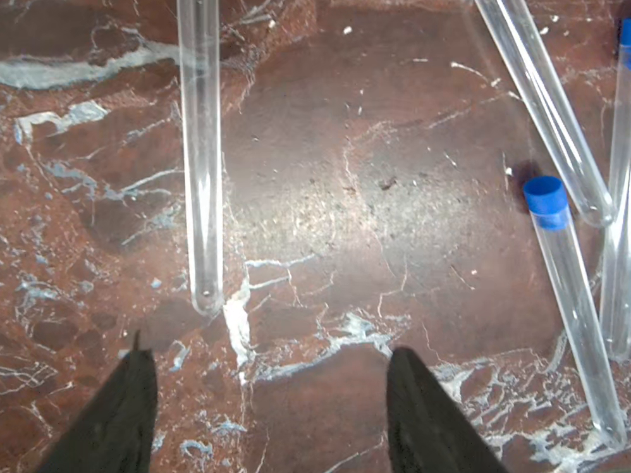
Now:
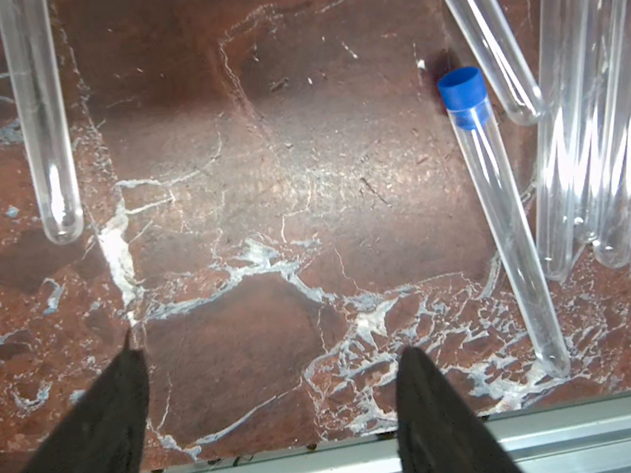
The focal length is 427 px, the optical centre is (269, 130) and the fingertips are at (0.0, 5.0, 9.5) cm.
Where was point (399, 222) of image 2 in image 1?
[480, 303]
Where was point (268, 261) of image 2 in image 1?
[364, 333]
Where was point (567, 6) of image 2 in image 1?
out of view
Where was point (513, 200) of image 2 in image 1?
[583, 289]
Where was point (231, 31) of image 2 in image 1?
[353, 141]
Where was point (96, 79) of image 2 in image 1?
[240, 177]
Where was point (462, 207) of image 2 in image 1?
[536, 292]
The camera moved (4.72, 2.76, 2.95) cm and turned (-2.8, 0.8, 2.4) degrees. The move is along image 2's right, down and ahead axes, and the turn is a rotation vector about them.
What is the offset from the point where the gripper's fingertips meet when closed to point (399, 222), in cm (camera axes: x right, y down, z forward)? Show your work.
Match in image 1: (480, 303)
Lens distortion: small
Corrected for the turn = (480, 303) rotated by (2.8, -0.8, -2.4) degrees = (475, 270)
Disparity in x = 475 - 399 = 76 px
Pixels from centre = 475 - 269 = 206 px
Depth = (focal length × move right - pixels from centre × move ahead) / disparity = (427 × 4.72 - 206 × 2.95) / 76 = (2015.44 - 607.7) / 76 = 1407.74 / 76 = 18.5 cm
Right of the camera ≈ 5.7 cm
Down from the camera ≈ 3.7 cm
From the fingertips = (right, down, depth) - fingertips = (5.7, 3.7, 18.5) - (0.0, 5.0, 9.5) = (5.7, -1.3, 9.0) cm
Between the fingers? no
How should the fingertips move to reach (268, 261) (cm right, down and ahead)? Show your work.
Match in image 1: (364, 333)
Lens distortion: small
Corrected for the turn = (364, 333) rotated by (2.8, -0.8, -2.4) degrees = (364, 304)
Disparity in x = 364 - 268 = 96 px
Pixels from centre = 364 - 269 = 95 px
Depth = (focal length × move right - pixels from centre × move ahead) / disparity = (427 × 4.72 - 95 × 2.95) / 96 = (2015.44 - 280.25) / 96 = 1735.19 / 96 = 18.1 cm
Right of the camera ≈ 0.0 cm
Down from the camera ≈ 5.2 cm
From the fingertips = (right, down, depth) - fingertips = (0.0, 5.2, 18.1) - (0.0, 5.0, 9.5) = (0.0, 0.2, 8.6) cm
Between the fingers? no
